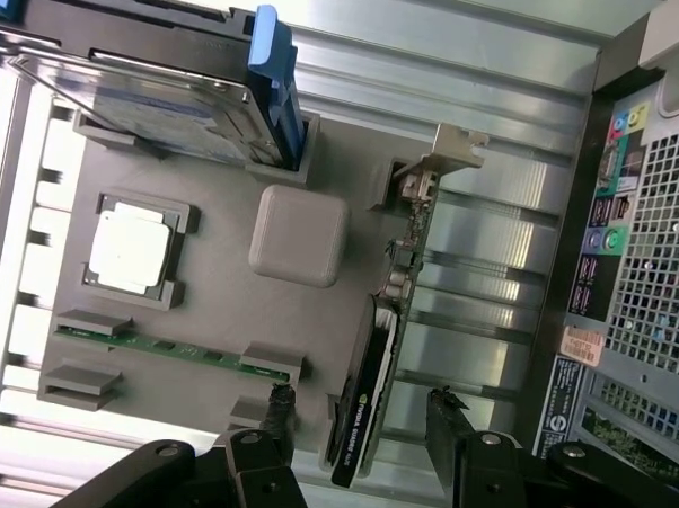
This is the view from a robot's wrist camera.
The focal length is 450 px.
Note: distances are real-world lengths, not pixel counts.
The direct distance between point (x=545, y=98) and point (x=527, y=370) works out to 18 centimeters.
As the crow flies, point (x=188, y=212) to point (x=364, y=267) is 11 centimeters.
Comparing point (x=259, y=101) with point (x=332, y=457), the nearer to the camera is point (x=259, y=101).
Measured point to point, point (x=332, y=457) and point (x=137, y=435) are 14 centimeters apart.
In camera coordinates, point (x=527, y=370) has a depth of 28 centimeters.
